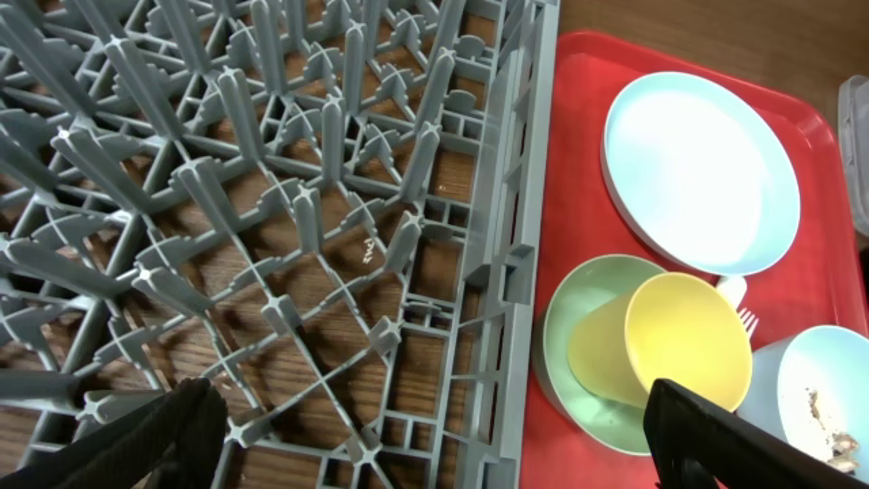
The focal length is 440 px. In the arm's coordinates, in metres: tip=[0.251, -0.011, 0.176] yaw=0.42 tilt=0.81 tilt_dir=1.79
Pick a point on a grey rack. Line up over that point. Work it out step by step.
Grey rack: at (140, 80)
Where the gripper would land: (369, 398)
Offset right in the image ≈ -0.133 m
Offset up in the image ≈ 0.156 m
Image right, in the arm's axes = (cos(yaw), sin(yaw)) = (cos(0.42), sin(0.42)) = (0.913, 0.408)
Image up, in the arm's axes = (-sin(yaw), cos(yaw)) = (-0.408, 0.913)
Move = offset right × image right + offset up × image up = -0.133 × (0.913, 0.408) + 0.156 × (-0.408, 0.913) = (-0.185, 0.088) m
Goal = tip + move = (0.251, -0.011) + (-0.185, 0.088) = (0.066, 0.077) m
Length of the move = √((-0.185)² + 0.088²) = 0.205 m
Lined up already (within 0.02 m)? 0.205 ≥ 0.02, so no
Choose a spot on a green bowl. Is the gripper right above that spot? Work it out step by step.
Green bowl: at (611, 276)
Where the gripper would land: (369, 398)
Offset right in the image ≈ 0.158 m
Offset up in the image ≈ 0.079 m
Image right, in the arm's axes = (cos(yaw), sin(yaw)) = (cos(0.42), sin(0.42)) = (0.913, 0.408)
Image up, in the arm's axes = (-sin(yaw), cos(yaw)) = (-0.408, 0.913)
Move = offset right × image right + offset up × image up = 0.158 × (0.913, 0.408) + 0.079 × (-0.408, 0.913) = (0.112, 0.137) m
Goal = tip + move = (0.251, -0.011) + (0.112, 0.137) = (0.363, 0.126) m
Length of the move = √(0.112² + 0.137²) = 0.177 m
Lined up (within 0.02 m)? 0.177 ≥ 0.02, so no
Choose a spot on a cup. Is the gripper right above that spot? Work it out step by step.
Cup: at (666, 333)
Where the gripper would land: (369, 398)
Offset right in the image ≈ 0.177 m
Offset up in the image ≈ 0.039 m
Image right, in the arm's axes = (cos(yaw), sin(yaw)) = (cos(0.42), sin(0.42)) = (0.913, 0.408)
Image up, in the arm's axes = (-sin(yaw), cos(yaw)) = (-0.408, 0.913)
Move = offset right × image right + offset up × image up = 0.177 × (0.913, 0.408) + 0.039 × (-0.408, 0.913) = (0.146, 0.108) m
Goal = tip + move = (0.251, -0.011) + (0.146, 0.108) = (0.397, 0.097) m
Length of the move = √(0.146² + 0.108²) = 0.182 m
Lined up (within 0.02 m)? 0.182 ≥ 0.02, so no
